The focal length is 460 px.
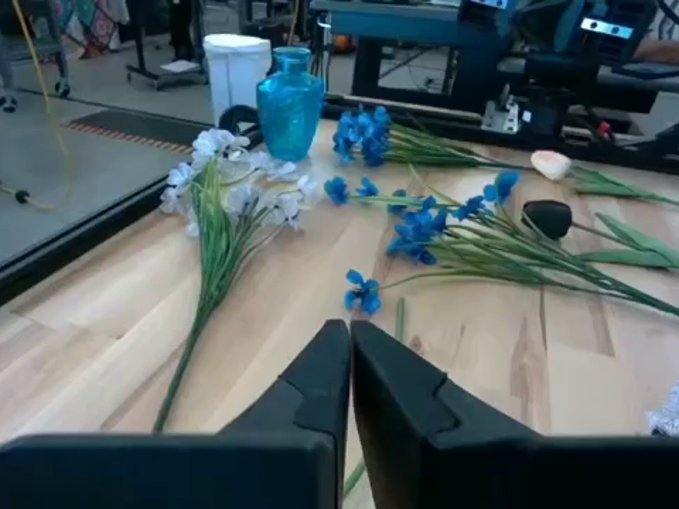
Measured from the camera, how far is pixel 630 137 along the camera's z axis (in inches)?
27.64

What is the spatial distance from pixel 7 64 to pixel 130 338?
421.0 cm

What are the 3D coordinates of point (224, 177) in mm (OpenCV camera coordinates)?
(-133, -88, 519)

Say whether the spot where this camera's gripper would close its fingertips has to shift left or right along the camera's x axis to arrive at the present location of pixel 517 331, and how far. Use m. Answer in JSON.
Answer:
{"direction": "right", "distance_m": 0.123}

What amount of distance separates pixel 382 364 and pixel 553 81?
2.247 feet

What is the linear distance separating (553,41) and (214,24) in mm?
4956

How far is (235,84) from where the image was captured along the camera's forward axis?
3.12 meters

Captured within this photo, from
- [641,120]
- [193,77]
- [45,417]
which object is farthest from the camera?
[193,77]

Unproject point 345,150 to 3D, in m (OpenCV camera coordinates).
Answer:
(0.007, -0.132, 0.584)

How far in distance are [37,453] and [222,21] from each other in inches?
210.76

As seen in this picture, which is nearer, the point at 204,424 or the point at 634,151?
the point at 204,424

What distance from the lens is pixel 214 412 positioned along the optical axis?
0.815ft

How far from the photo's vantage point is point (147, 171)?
103.02 inches

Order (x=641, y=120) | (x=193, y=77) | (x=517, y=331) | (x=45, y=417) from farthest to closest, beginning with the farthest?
1. (x=193, y=77)
2. (x=641, y=120)
3. (x=517, y=331)
4. (x=45, y=417)

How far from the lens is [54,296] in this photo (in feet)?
1.04

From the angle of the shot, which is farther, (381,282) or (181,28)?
(181,28)

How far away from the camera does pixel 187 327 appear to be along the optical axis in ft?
1.00

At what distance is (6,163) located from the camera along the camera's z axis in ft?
8.45

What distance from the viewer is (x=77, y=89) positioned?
4.01 m

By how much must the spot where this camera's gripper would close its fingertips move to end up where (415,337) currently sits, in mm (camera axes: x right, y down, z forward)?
(49, 37, 209)

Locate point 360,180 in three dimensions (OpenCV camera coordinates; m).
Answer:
(0.023, -0.088, 0.552)

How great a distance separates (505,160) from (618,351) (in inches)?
14.72

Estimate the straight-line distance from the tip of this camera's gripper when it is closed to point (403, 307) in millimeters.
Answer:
241

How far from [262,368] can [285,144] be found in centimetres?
35.8

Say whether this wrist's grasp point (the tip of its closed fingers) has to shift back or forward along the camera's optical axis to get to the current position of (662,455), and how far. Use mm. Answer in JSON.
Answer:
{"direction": "back", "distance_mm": 74}

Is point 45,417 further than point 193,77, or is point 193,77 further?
point 193,77

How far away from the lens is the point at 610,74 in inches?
36.38
